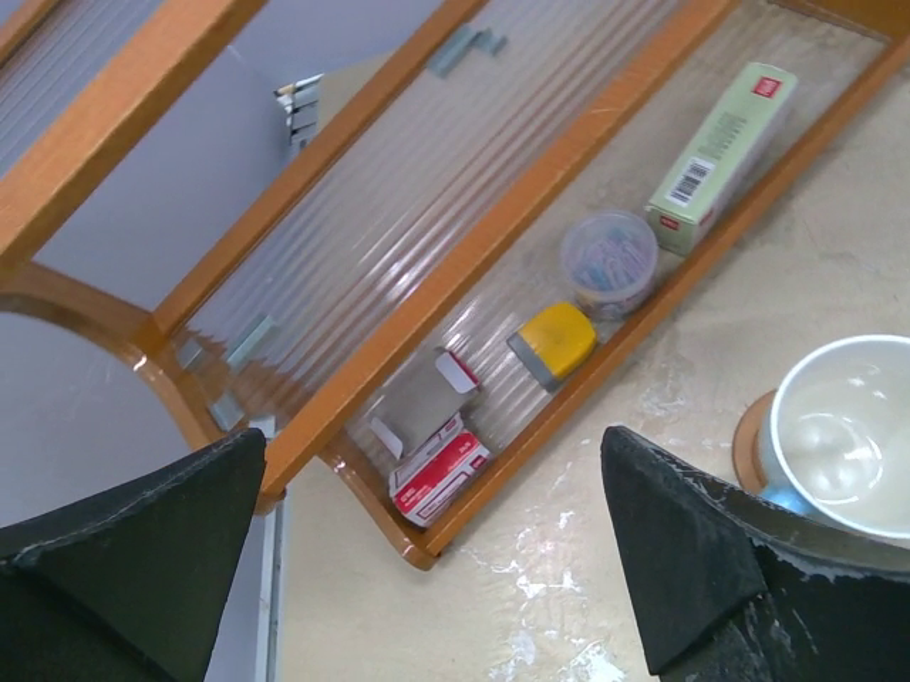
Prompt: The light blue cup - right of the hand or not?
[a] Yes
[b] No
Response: a

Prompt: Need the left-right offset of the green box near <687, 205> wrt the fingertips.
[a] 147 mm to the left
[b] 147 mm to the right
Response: b

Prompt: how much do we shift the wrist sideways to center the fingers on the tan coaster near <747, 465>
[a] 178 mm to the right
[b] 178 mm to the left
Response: a

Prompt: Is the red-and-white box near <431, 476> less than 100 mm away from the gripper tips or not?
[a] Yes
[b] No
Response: b

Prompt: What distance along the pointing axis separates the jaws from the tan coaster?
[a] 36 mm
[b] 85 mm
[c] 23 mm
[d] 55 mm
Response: b

